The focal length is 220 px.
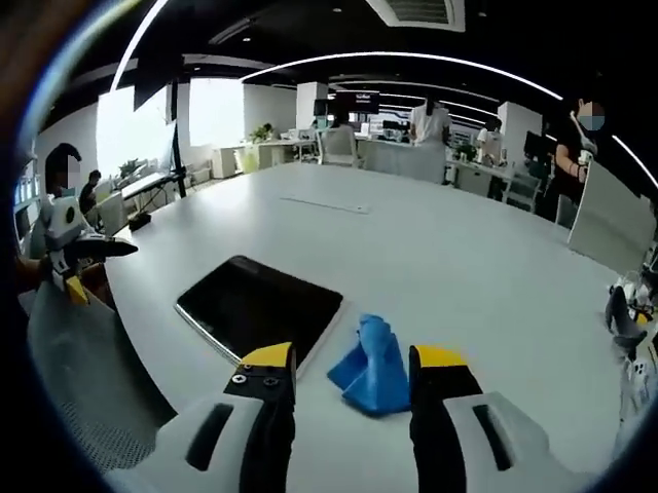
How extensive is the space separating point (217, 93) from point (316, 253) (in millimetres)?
5959

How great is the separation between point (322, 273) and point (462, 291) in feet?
0.782

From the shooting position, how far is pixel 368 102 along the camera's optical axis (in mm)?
2559

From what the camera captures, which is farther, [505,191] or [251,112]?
[251,112]

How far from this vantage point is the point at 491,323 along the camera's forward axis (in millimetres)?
256

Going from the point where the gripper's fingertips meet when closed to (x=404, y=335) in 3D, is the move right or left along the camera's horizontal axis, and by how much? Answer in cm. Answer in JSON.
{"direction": "right", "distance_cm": 6.7}

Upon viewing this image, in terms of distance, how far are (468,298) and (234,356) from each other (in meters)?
0.346

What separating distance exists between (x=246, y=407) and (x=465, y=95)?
721.4cm

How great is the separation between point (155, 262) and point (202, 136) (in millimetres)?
5240

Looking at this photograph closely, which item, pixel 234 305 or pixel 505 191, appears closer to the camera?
pixel 234 305

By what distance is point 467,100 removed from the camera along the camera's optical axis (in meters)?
4.475

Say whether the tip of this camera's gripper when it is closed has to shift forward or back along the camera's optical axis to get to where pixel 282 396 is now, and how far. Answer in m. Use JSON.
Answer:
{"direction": "back", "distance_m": 0.063}

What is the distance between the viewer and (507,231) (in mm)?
565

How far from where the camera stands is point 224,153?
4006 millimetres

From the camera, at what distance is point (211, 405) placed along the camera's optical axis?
0.049 meters

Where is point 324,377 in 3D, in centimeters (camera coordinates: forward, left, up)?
(19.9, 1.8, -13.4)

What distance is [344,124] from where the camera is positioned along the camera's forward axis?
207.8 cm

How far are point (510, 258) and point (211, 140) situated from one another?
569.6cm

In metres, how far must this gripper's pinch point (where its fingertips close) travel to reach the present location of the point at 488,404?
0.090

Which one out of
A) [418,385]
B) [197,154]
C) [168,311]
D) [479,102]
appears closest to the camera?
[418,385]

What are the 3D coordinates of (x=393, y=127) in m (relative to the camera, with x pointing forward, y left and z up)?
(5.432, -1.478, 3.523)

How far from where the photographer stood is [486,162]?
291.3cm

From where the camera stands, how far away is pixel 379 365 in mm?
184

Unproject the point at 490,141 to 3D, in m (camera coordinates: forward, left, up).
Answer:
(2.806, -2.628, 1.921)

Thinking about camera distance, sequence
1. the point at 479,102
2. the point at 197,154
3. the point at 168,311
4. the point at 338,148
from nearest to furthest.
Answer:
the point at 168,311, the point at 338,148, the point at 197,154, the point at 479,102

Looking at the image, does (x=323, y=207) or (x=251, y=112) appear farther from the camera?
(x=251, y=112)

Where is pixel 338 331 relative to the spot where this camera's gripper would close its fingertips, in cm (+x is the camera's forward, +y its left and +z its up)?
(12.6, 1.5, -4.5)
